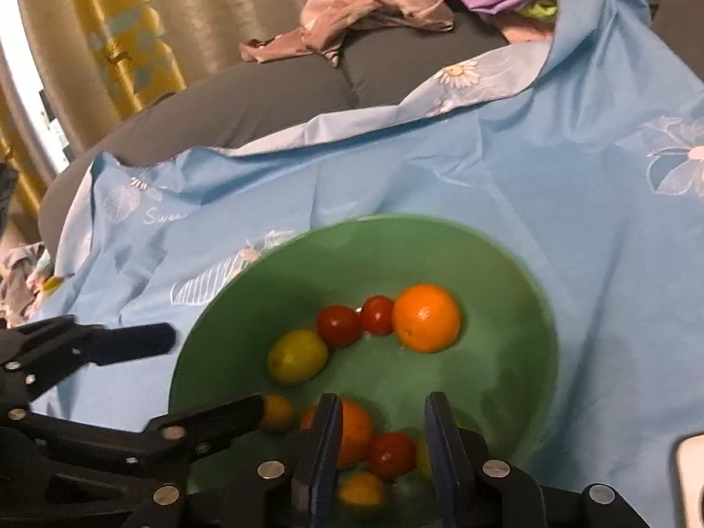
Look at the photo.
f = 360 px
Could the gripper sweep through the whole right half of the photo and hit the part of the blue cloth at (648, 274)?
yes
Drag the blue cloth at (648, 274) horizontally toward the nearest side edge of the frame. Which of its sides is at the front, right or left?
right
